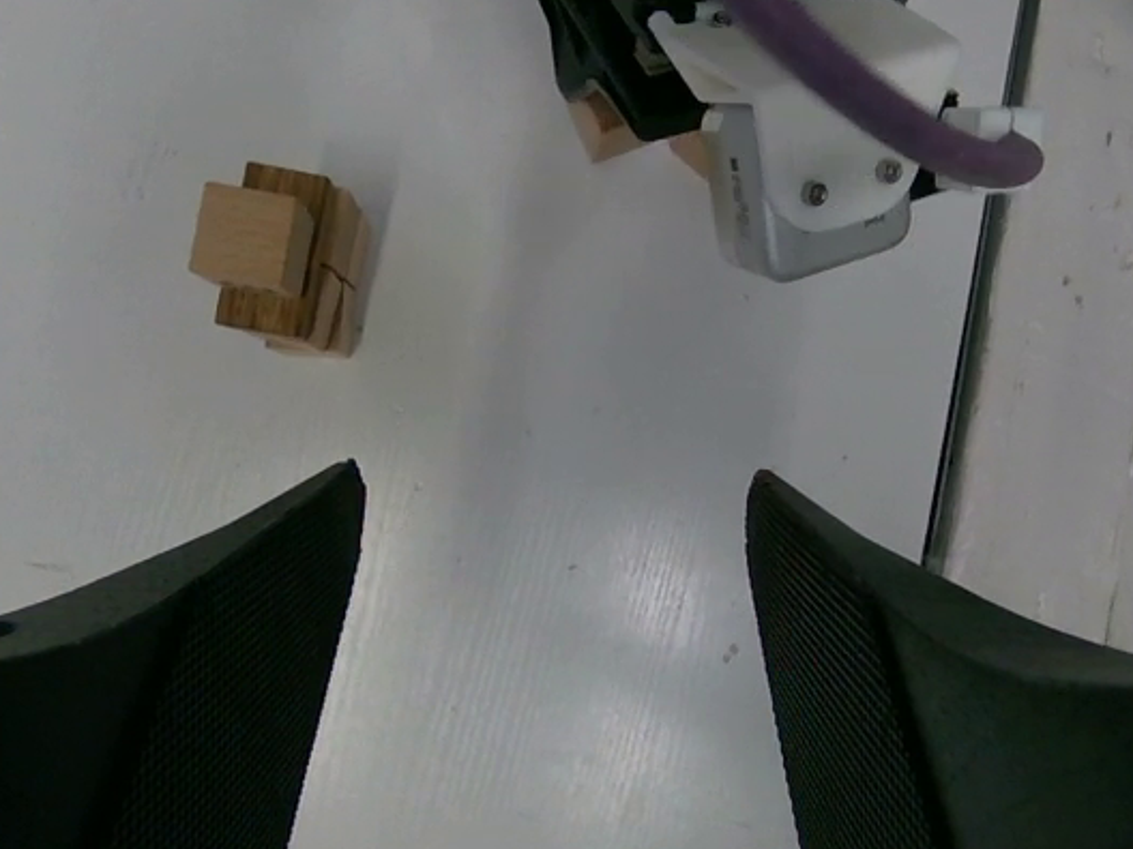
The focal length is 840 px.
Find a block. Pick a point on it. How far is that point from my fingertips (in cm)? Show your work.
Where the fingertips would meet: at (549, 485), depth ≈ 14.9 cm
Block: at (254, 234), depth ≈ 26.8 cm
Ahead = object depth − fingertip depth = 26.8 − 14.9 = 11.9 cm
Right of the fingertips ≈ -9.9 cm
Down from the fingertips ≈ -6.6 cm
Total distance = √(ahead² + right² + down²) = √(11.9² + (-9.9)² + (-6.6)²) = 16.8 cm
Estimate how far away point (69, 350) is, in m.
0.356
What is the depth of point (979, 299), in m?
0.413
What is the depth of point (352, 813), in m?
0.359
